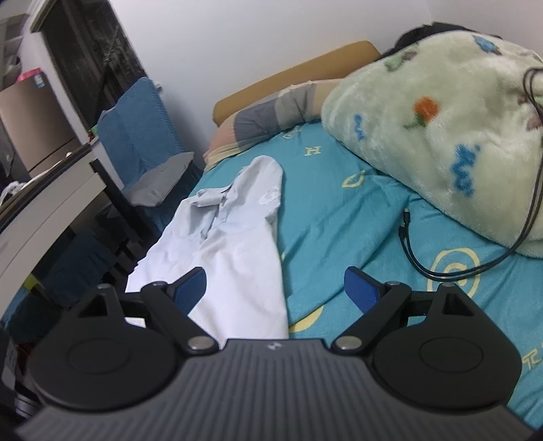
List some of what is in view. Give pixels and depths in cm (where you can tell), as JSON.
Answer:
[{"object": "green fleece blanket", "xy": [441, 136], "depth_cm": 25.0}, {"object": "desk", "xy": [44, 210]}, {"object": "sheet", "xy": [339, 217], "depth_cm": 38.0}, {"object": "black cable", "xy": [447, 276]}, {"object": "striped pillow", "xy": [272, 112], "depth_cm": 80.1}, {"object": "shirt", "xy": [234, 244], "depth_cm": 38.9}]

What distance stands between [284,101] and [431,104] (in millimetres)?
599

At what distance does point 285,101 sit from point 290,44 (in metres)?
0.456

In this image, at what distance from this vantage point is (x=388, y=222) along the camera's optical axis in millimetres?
335

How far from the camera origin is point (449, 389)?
34 mm

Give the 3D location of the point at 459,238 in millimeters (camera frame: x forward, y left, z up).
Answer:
(254, -230, -34)

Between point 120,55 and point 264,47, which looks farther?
point 120,55

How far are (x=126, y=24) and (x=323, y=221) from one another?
1.568 meters

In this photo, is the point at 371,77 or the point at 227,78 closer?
the point at 371,77

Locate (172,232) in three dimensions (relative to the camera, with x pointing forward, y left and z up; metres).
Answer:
(0.550, 0.239, -0.051)

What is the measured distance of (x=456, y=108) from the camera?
233 millimetres

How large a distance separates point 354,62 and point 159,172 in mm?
1021

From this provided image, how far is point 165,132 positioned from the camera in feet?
3.752

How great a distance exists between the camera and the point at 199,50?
1061mm

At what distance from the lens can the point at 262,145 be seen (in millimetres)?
810

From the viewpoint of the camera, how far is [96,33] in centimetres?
107.8

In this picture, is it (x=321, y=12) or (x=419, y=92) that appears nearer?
(x=419, y=92)

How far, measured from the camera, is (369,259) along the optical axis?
295 millimetres
